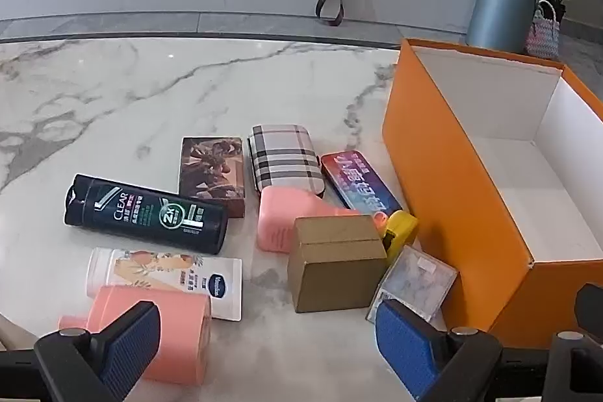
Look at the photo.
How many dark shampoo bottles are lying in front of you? Just one
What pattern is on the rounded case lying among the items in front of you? A plaid check pattern
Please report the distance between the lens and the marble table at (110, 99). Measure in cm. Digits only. 53.5
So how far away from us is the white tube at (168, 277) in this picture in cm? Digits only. 33.5
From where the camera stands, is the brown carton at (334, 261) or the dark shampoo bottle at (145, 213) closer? brown carton
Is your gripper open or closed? Your gripper is open.
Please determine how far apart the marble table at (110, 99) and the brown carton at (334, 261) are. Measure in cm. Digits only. 35.4
